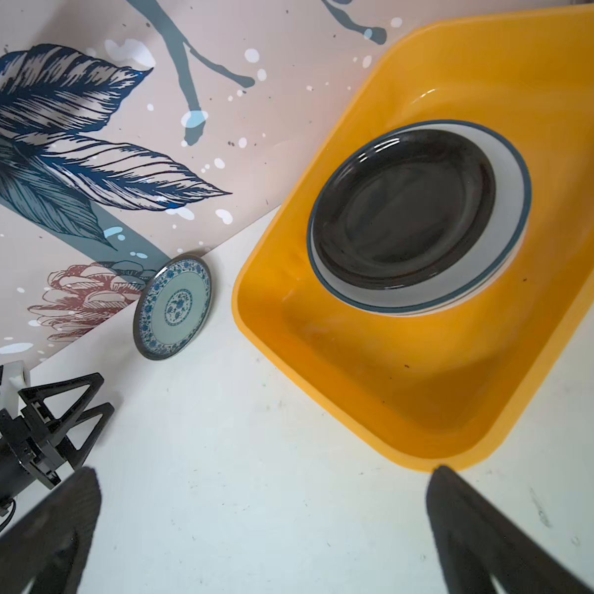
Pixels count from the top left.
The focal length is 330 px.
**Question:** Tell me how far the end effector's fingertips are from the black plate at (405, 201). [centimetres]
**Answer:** 27.4 cm

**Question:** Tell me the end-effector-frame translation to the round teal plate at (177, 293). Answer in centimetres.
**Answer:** left: 12.2 cm, down: 13.8 cm and forward: 38.2 cm

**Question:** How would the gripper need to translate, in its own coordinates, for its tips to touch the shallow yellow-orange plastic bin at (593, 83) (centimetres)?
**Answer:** right: 28.5 cm, up: 10.9 cm and forward: 26.4 cm

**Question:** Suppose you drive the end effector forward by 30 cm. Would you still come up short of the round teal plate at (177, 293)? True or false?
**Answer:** true

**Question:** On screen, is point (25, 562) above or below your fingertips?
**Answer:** below

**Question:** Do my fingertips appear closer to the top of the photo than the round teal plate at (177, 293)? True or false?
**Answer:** false

